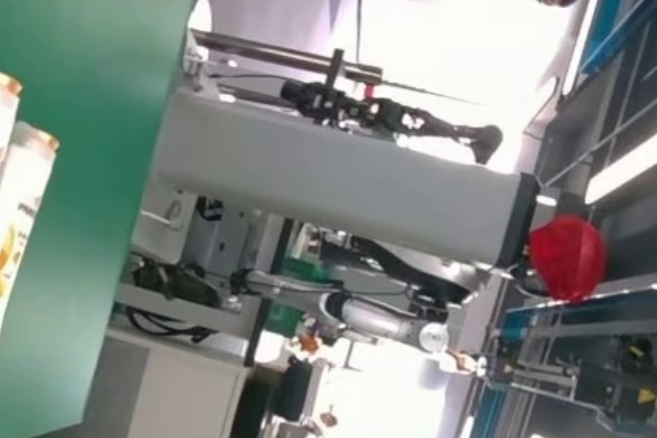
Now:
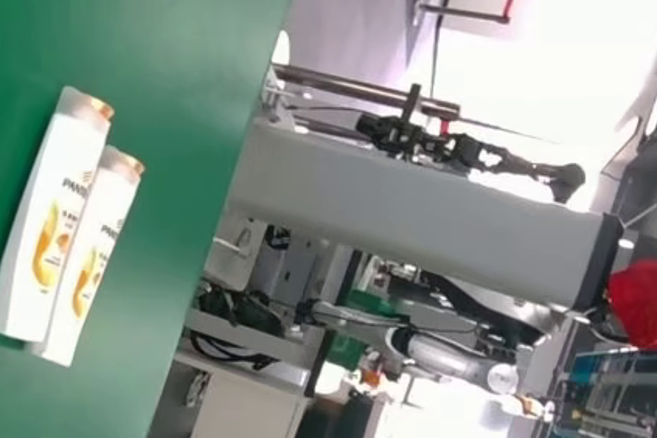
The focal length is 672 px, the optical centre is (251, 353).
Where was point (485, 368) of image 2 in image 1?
[417, 329]
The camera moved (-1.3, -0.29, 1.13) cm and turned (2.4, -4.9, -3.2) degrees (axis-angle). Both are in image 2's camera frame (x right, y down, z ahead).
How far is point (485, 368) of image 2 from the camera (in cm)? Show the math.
Same point in image 1: (417, 329)
Lens distortion: small
Corrected for the turn = (417, 329) rotated by (-2.4, 4.9, 3.2) degrees = (480, 368)
Disparity in x = 480 − 485 = -5 px, too small to triangulate
Depth by eye ≈ 175.2 cm
